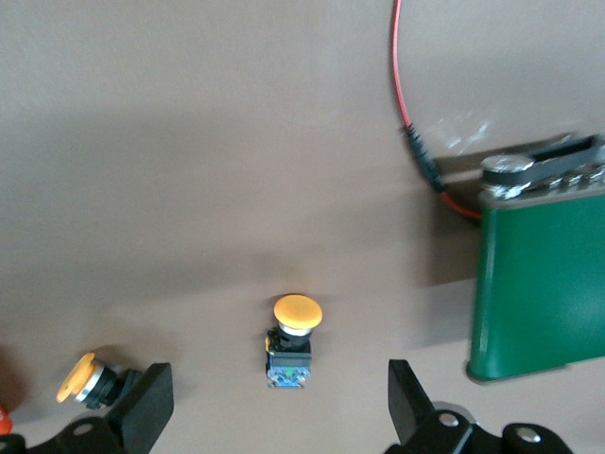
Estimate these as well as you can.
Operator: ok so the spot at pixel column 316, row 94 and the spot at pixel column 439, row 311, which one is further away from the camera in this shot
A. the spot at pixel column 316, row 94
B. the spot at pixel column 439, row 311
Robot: B.
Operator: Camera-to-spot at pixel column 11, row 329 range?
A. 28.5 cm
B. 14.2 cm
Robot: A.
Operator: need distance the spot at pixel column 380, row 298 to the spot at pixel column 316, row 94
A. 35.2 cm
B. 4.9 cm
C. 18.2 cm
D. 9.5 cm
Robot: C.
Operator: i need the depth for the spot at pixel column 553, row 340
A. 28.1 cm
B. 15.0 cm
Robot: A.
